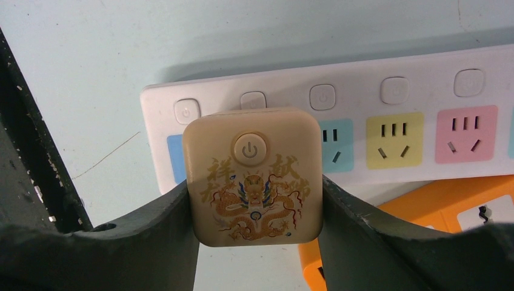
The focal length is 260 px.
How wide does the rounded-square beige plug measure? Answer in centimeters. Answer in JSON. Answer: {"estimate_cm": 5.6}
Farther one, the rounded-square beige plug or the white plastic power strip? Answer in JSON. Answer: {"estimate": "white plastic power strip"}
